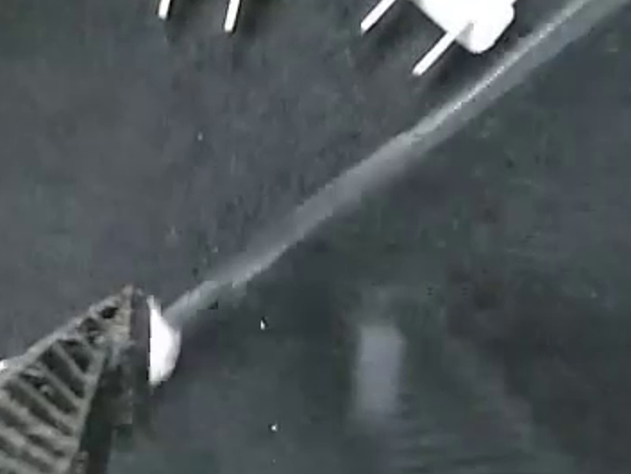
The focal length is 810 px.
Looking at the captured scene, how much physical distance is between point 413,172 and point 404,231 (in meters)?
0.011

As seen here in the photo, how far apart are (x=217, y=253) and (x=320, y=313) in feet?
0.075

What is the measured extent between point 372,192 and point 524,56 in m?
0.037

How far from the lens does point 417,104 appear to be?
0.511ft

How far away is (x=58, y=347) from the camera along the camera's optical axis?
0.110 meters

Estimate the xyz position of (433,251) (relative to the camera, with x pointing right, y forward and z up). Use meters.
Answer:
(0.022, 0.158, -0.003)

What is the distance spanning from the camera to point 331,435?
0.159 meters

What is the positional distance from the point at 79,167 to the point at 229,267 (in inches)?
1.37

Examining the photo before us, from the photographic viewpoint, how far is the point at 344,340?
0.518 ft

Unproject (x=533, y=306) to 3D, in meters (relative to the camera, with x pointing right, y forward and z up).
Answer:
(0.040, 0.160, -0.013)

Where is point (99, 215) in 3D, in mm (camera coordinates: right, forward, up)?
(-41, 153, 4)

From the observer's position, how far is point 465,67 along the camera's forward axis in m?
0.156

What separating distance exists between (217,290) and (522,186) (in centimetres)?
6.1

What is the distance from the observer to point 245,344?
0.156 metres

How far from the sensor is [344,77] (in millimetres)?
154

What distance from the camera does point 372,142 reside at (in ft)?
0.511

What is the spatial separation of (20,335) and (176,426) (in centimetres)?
3.5

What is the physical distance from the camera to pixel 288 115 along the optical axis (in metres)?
0.154
